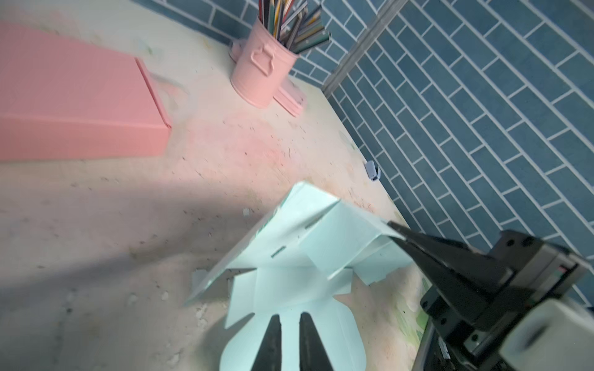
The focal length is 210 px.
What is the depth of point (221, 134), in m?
0.331
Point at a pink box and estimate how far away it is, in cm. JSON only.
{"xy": [81, 107], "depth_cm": 17.9}
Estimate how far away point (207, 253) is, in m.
0.225
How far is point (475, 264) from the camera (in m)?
0.150
